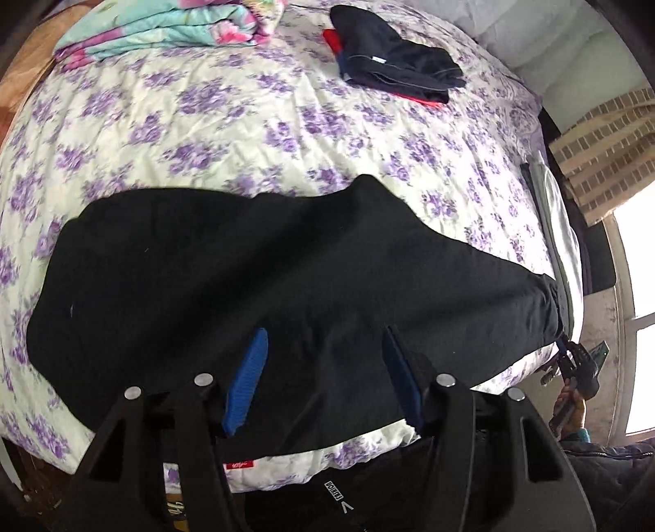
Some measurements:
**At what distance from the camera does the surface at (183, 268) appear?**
16.3 cm

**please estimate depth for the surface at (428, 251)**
26.6 cm

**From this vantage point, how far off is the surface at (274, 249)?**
19.4 cm

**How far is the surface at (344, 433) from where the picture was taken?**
17.1 cm

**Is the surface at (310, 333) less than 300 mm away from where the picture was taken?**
yep

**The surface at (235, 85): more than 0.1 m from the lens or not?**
yep

